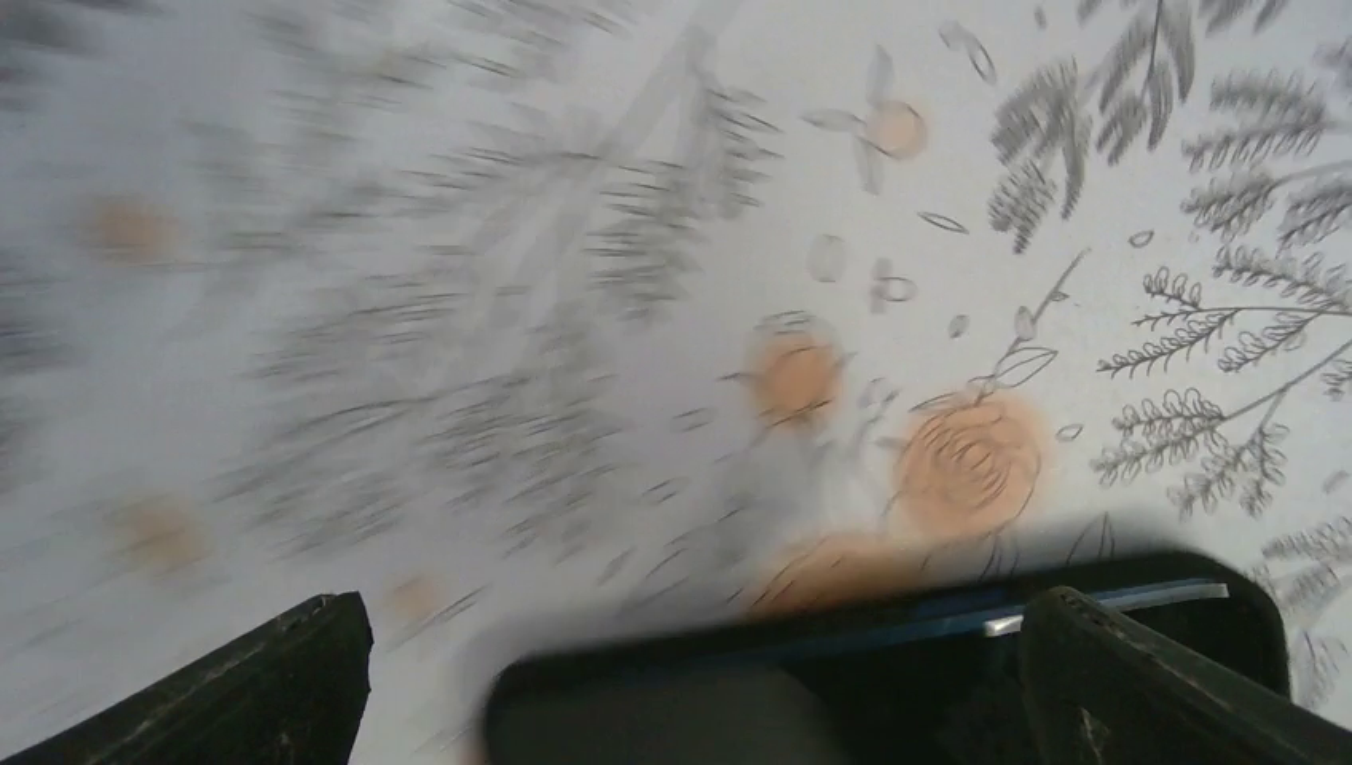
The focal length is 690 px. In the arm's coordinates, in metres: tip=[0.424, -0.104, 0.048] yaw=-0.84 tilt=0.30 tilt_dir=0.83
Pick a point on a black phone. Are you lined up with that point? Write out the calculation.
Black phone: pixel (866, 684)
Spot straight below the gripper: (699, 525)
Error right in the picture ~ 0.033 m
Error up in the picture ~ -0.031 m
Picture right, in the arm's axes = (cos(yaw), sin(yaw)) = (cos(-0.84), sin(-0.84)) = (0.667, -0.745)
Picture up, in the arm's axes = (-sin(yaw), cos(yaw)) = (0.745, 0.667)
Move = error right * picture right + error up * picture up = 0.033 * (0.667, -0.745) + (-0.031) * (0.745, 0.667) = (-0.001, -0.045) m
Goal = tip + move = (0.424, -0.104) + (-0.001, -0.045) = (0.423, -0.149) m
Distance to move = sqrt((-0.001)**2 + (-0.045)**2) = 0.045 m
Lined up (within 0.02 m)? 0.045 >= 0.02, so no
